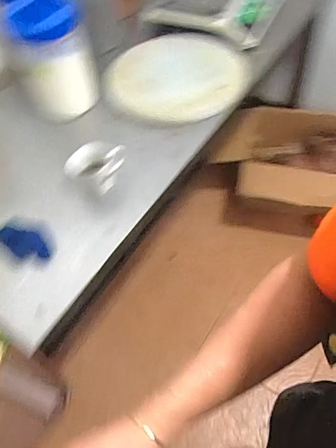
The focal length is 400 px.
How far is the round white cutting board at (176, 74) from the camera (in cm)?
107.0
